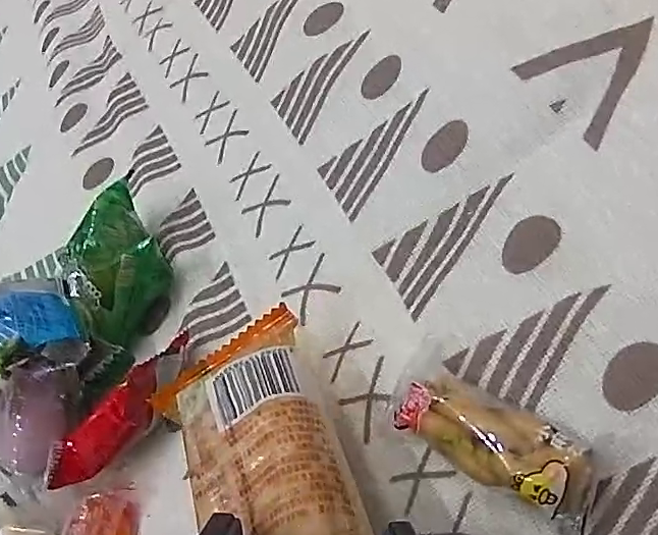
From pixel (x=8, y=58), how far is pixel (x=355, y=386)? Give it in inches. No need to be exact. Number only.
15
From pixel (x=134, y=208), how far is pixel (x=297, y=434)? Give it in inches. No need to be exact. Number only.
7
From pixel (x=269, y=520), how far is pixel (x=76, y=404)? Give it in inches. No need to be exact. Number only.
5
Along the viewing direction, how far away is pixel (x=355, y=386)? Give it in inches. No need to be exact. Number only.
8
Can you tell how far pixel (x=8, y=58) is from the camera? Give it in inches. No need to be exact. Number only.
18
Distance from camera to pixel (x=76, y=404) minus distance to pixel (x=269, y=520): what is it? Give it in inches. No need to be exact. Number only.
4
